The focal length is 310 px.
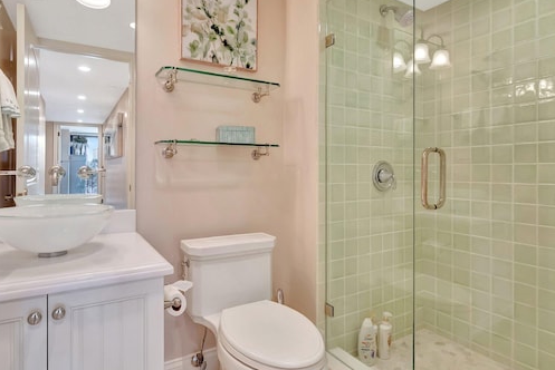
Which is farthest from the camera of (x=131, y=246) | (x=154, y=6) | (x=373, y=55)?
(x=373, y=55)

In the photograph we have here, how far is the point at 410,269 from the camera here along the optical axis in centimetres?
197

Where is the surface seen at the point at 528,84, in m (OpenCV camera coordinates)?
(1.35, -0.55, 1.72)

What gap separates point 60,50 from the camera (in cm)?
133

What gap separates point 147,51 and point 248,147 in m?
0.74

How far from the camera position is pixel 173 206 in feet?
5.28

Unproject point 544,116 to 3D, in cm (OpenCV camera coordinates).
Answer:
(139, -36, 167)

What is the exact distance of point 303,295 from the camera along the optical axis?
1.86 m

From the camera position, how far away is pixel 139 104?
1497 mm

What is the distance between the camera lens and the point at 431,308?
2.10 meters

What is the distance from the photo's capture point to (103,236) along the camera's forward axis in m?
1.38

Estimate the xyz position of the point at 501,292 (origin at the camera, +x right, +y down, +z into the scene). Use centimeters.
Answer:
(128, 61, 187)

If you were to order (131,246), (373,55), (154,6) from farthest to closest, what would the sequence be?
(373,55), (154,6), (131,246)

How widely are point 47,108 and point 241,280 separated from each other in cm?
122

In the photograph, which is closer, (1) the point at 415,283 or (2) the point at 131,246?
(2) the point at 131,246

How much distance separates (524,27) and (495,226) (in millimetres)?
1124

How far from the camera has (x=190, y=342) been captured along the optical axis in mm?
1673

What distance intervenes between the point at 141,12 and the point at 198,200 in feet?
3.29

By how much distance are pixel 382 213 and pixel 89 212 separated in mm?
1562

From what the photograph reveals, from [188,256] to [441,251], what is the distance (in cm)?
162

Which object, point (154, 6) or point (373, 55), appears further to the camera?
point (373, 55)

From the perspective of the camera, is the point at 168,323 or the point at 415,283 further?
the point at 415,283

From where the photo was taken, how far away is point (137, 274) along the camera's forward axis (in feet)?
3.12
